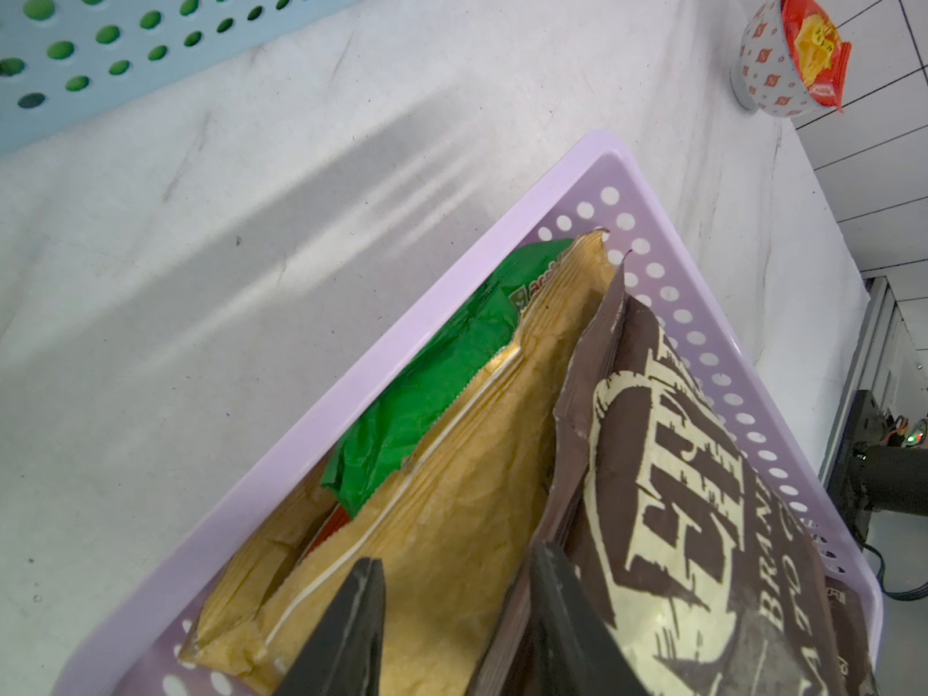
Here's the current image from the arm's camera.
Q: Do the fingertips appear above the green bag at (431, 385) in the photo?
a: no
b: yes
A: a
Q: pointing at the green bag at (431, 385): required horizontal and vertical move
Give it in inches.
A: 0.1 in left; 0.5 in up
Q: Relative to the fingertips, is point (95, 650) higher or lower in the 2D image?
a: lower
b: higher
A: a
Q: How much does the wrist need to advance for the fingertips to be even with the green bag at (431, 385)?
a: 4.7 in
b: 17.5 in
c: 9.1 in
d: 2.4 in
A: d
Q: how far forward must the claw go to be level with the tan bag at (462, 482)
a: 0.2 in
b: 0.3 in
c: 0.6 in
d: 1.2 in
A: d
